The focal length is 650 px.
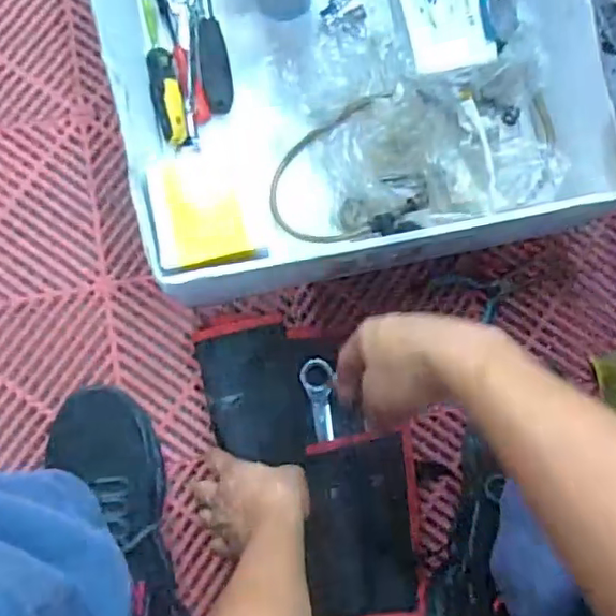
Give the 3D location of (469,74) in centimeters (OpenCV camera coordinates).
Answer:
(17.5, -25.2, 68.2)

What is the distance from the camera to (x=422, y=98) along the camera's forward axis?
2.170ft

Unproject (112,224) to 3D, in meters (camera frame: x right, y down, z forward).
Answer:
(-0.215, -0.092, 0.718)

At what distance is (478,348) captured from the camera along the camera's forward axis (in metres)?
0.371

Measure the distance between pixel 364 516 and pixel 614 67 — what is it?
1.964ft

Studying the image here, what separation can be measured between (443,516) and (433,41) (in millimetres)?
506

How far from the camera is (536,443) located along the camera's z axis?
1.024ft

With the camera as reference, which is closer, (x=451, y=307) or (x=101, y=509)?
(x=101, y=509)

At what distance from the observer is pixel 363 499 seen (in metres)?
0.683

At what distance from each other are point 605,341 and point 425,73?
0.354m

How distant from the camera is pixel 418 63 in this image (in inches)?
26.69

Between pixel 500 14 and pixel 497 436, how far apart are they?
55.2cm

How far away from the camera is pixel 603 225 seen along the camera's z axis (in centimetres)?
72.5

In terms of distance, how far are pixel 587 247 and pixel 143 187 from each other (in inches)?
19.25

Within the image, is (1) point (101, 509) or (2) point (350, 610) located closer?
(1) point (101, 509)

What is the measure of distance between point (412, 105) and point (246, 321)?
0.280m

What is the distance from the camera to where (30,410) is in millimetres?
696

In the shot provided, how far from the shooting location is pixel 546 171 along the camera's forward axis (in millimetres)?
658

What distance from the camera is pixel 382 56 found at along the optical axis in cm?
72.2

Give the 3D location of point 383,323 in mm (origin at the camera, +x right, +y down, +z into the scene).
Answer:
(52, 10, 447)
